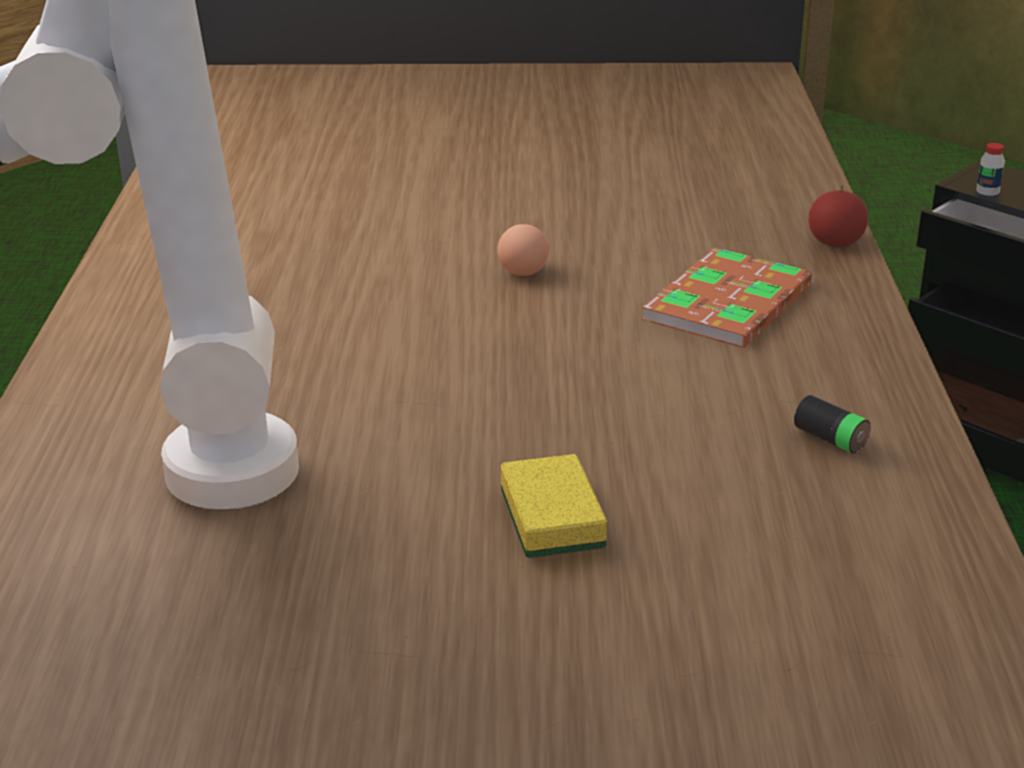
From the battery at (832, 424) to the ball at (523, 250) it is 0.43 metres.
Along the camera's viewing axis, pixel (671, 126) is 2.08 metres out.
In this image, the depth of the battery at (832, 424) is roughly 1.36 metres.
